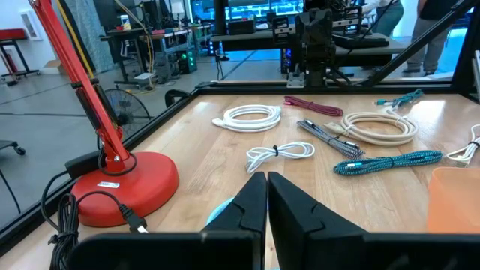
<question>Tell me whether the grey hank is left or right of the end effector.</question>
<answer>My answer: right.</answer>
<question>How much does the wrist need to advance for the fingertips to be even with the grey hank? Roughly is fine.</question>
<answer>28 cm or so.</answer>
